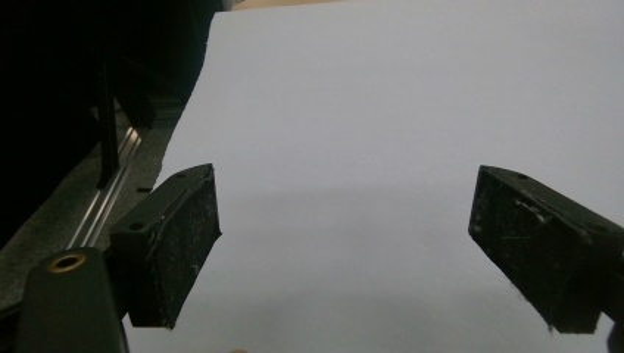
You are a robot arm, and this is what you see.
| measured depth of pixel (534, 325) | 118 millimetres |
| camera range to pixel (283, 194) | 170 millimetres |
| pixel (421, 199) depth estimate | 161 millimetres |
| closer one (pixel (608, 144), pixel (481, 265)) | pixel (481, 265) |
